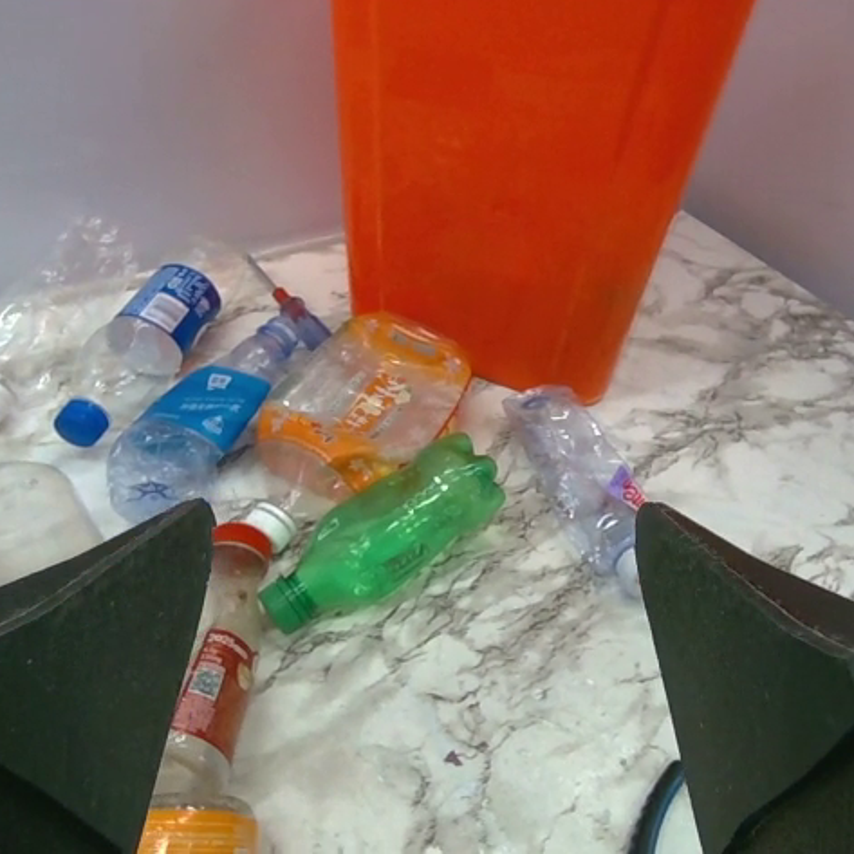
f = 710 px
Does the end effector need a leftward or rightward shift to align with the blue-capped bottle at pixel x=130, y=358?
My answer: left.
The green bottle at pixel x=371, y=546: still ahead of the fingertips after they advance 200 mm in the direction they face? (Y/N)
N.
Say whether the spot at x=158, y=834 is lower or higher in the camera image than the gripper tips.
The spot at x=158, y=834 is lower in the camera image.
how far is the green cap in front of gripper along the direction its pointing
99 mm.
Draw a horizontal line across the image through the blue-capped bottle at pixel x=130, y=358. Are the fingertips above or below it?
In the image, the fingertips are below the blue-capped bottle at pixel x=130, y=358.
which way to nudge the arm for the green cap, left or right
I'm going with left.
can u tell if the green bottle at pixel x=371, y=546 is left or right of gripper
Left.
